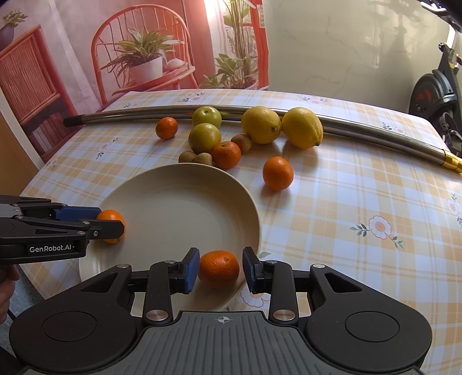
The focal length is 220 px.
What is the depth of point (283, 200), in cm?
23.9
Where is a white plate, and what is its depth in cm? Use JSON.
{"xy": [173, 208], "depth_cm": 25.1}
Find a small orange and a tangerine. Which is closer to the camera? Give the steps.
Small orange: pixel (278, 172), depth ≈ 23.2 cm
Tangerine: pixel (219, 267), depth ≈ 14.4 cm
Comparison: 14.4 < 23.2
Closer: tangerine
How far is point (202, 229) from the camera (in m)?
0.23
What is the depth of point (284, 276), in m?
0.08
